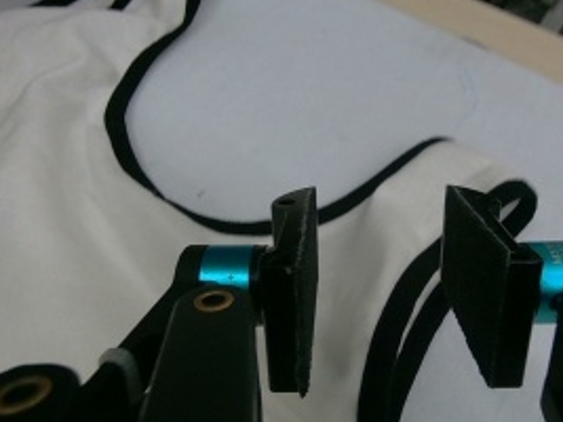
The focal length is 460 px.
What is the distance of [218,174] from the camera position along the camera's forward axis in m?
0.21

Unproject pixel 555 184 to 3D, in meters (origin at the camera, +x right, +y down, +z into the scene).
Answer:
(0.135, -0.013, 0.211)

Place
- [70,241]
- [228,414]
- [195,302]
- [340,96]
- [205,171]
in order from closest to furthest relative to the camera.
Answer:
1. [228,414]
2. [195,302]
3. [70,241]
4. [205,171]
5. [340,96]

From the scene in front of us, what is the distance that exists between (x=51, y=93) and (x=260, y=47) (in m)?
0.11

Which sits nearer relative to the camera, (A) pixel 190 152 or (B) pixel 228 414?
(B) pixel 228 414

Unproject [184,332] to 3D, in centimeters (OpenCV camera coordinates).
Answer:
(-1.4, 1.7, 6.7)

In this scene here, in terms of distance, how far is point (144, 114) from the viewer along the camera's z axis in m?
0.24

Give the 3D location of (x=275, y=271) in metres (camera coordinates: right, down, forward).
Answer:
(-0.001, 0.010, 0.076)

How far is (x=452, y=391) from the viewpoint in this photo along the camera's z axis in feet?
0.51

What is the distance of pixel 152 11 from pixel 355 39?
4.85 inches

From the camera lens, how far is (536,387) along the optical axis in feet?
0.51

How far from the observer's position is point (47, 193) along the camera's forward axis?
0.685 ft

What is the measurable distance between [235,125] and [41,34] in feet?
0.42

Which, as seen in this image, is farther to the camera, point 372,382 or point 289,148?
point 289,148

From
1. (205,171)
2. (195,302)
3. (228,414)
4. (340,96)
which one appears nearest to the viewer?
(228,414)

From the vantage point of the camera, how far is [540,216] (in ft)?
0.66

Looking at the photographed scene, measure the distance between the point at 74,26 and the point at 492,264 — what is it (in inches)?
10.98

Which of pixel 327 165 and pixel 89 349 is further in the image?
pixel 327 165

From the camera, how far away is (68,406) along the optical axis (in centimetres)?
5.6

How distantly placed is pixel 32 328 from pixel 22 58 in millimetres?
159

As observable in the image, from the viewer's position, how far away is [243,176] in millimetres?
214

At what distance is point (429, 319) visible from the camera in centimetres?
17.0

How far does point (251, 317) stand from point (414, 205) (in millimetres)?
150
